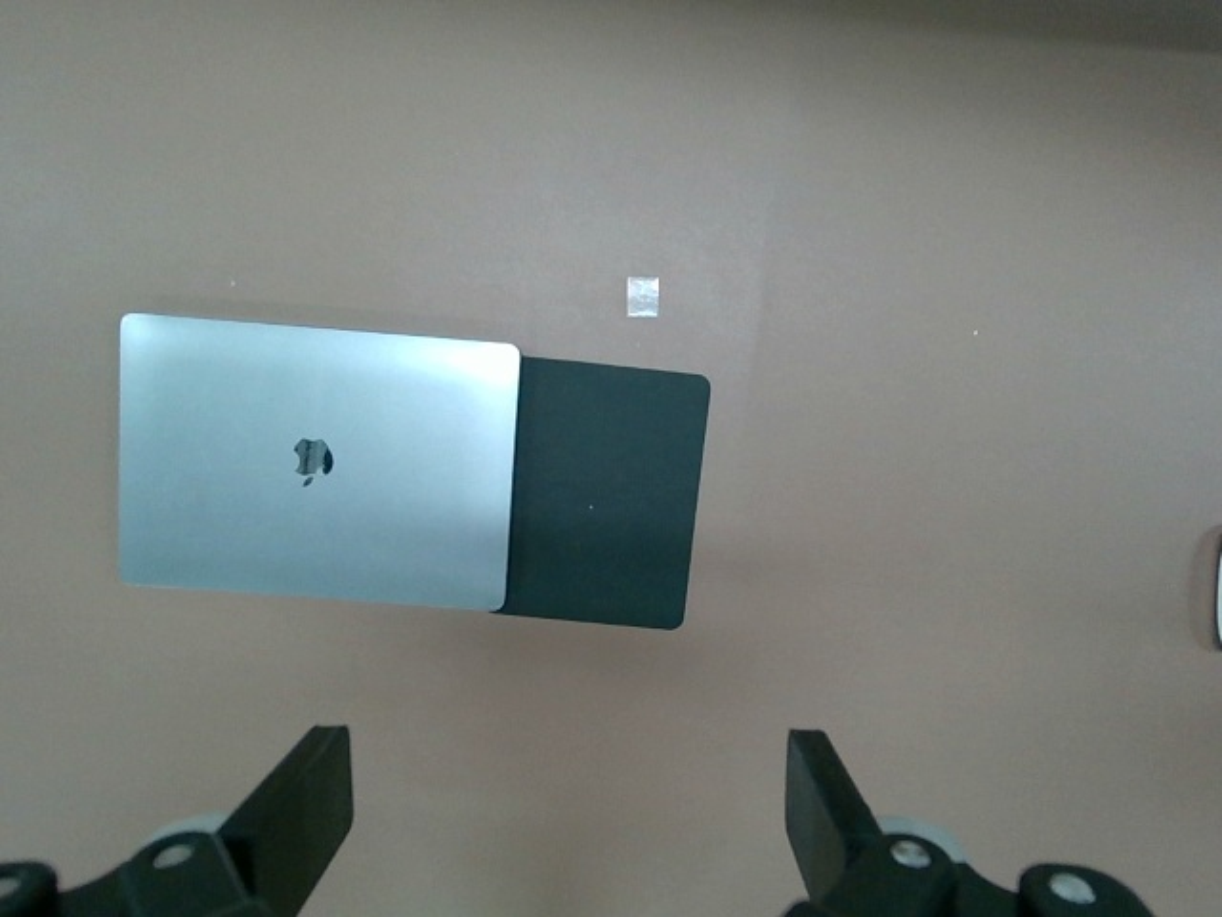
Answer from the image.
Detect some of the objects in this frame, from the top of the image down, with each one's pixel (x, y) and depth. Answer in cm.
1. small silver sticker: [642, 293]; 57.5 cm
2. silver laptop: [266, 459]; 57.5 cm
3. black mouse pad: [608, 467]; 58.9 cm

